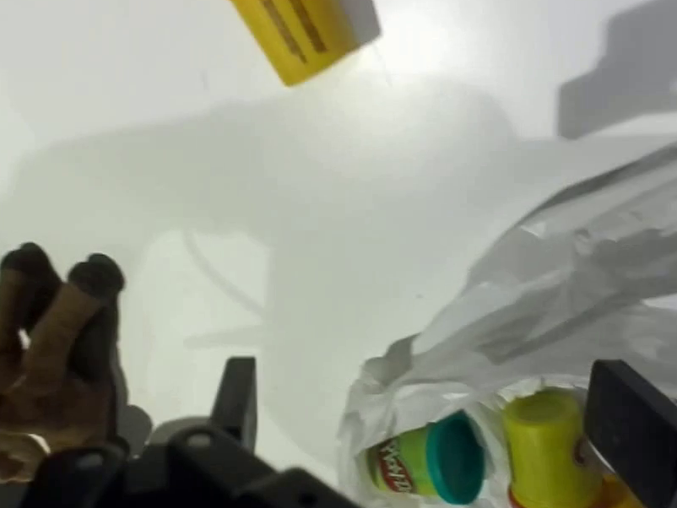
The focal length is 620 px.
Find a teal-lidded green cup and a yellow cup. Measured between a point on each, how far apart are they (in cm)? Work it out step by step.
Teal-lidded green cup: pixel (426, 462), depth ≈ 33.6 cm
Yellow cup: pixel (295, 15), depth ≈ 25.3 cm
Offset across the image ≈ 21.7 cm
Depth offset = 33.6 - 25.3 = 8.3 cm
Total distance = √(offset across the image² + depth offset²) = √(21.7² + 8.3²) = 23.2 cm
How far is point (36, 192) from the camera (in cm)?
43.0
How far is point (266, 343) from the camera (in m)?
0.414
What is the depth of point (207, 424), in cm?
12.3
